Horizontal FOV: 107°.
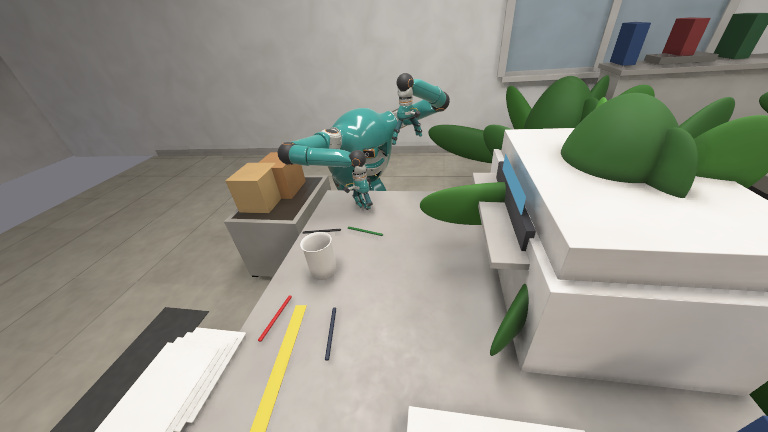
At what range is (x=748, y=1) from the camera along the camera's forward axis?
2.589m

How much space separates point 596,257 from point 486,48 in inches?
130.27

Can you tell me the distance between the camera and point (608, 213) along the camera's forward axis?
551mm

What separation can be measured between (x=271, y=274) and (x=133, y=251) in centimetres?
151.7

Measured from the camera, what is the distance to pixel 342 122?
154.9 cm

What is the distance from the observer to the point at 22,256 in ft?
8.685

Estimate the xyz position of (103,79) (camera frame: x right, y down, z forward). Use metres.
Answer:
(-3.929, -1.912, 4.004)

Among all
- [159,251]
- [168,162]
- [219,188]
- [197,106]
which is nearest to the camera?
[159,251]

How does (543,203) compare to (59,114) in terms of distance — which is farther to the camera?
(59,114)

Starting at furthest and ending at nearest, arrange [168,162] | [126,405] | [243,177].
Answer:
[168,162] → [243,177] → [126,405]

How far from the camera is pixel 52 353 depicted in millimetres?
1781

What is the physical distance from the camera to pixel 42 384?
1621 mm

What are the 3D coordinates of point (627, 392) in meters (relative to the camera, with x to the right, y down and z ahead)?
(0.526, 0.381, 0.617)

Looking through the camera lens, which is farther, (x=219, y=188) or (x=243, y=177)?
(x=219, y=188)

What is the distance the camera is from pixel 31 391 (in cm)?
159.3

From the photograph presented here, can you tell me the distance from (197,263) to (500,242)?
2.509m

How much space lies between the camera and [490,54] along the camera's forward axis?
3.126 metres

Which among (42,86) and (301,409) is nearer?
(301,409)

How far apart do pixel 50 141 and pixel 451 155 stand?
21.019 feet

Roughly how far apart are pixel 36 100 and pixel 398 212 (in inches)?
254.56

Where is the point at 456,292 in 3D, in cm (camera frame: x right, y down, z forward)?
(22.1, 23.3, 87.1)

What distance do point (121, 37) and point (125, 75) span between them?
49.2cm

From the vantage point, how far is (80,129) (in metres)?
4.561
